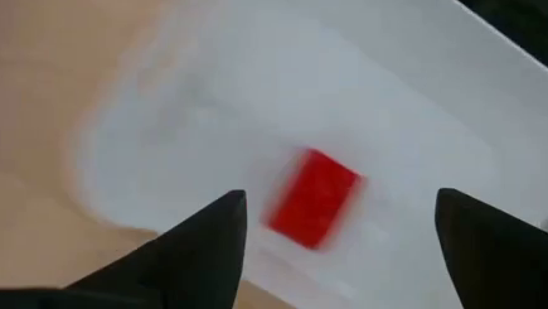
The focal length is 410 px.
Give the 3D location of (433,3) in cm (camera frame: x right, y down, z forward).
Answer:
(9.4, -8.9, 22.9)

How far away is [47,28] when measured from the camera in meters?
0.21

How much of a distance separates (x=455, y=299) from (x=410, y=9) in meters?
0.17

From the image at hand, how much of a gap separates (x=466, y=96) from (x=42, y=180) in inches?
9.25

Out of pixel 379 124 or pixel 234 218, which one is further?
pixel 379 124

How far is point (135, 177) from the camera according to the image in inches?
8.46

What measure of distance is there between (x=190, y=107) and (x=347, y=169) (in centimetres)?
8.8

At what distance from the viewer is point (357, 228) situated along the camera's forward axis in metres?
0.22

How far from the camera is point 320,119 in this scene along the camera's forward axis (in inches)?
8.72

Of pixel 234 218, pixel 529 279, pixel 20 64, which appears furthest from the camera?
pixel 20 64

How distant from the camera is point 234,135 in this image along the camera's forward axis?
21.7 centimetres

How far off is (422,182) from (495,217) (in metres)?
0.15

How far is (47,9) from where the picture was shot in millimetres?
212

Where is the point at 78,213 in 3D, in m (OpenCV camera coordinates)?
(-0.099, 0.030, 0.214)

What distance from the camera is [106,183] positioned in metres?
0.21

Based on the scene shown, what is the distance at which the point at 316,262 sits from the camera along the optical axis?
0.22m

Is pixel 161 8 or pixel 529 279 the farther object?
pixel 161 8

